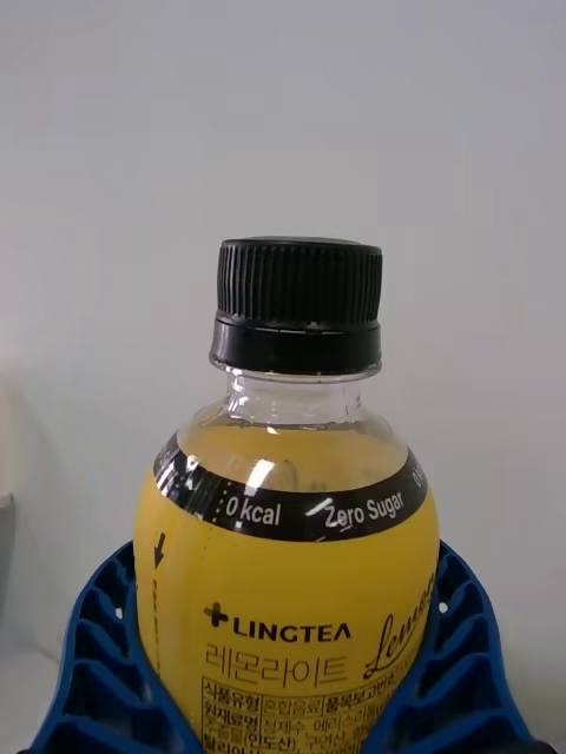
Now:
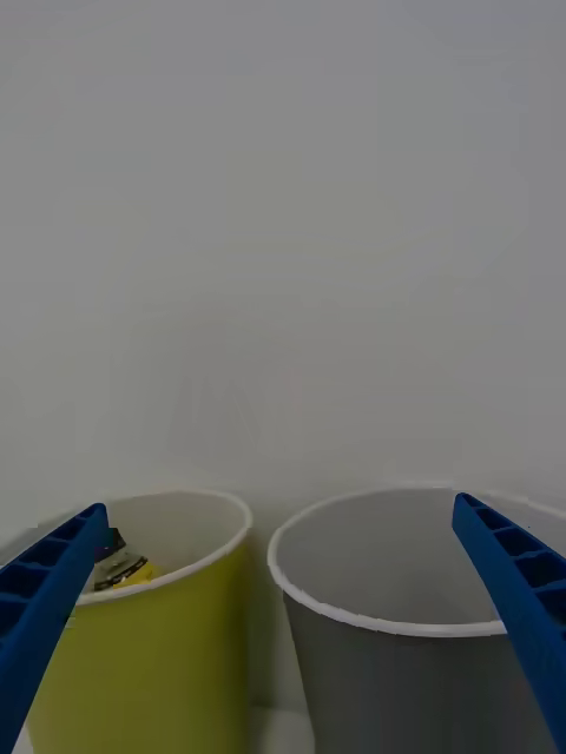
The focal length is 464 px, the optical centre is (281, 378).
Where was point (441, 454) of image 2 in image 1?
out of view
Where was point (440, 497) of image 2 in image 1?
out of view
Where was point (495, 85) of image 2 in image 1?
out of view
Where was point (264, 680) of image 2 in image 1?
out of view
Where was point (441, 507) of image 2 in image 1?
out of view
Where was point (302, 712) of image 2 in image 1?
out of view
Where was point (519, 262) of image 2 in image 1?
out of view
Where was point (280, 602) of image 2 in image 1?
out of view
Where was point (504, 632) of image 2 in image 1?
out of view
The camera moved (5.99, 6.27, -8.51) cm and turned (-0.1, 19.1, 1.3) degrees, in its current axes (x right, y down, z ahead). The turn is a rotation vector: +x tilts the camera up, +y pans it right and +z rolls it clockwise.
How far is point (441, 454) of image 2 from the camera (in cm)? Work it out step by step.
Match in image 1: out of view, so can't triangulate
Depth by eye ≈ 38.7 cm
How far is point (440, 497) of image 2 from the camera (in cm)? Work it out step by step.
Match in image 1: out of view, so can't triangulate
Depth by eye ≈ 38.4 cm
